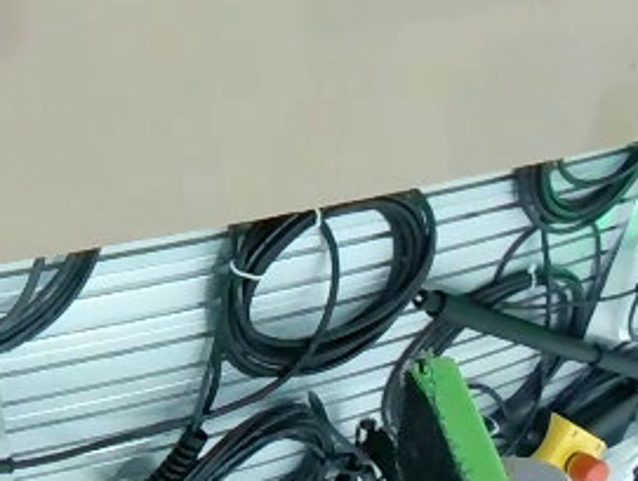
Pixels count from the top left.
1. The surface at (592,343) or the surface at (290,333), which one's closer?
the surface at (290,333)
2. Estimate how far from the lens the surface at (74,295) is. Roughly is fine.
0.53 m
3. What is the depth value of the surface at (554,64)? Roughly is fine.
0.42 m
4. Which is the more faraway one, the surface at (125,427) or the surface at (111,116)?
the surface at (125,427)
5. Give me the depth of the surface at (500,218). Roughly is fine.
0.71 m
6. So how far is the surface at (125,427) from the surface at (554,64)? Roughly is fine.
0.42 m
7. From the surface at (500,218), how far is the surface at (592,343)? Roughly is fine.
0.28 m
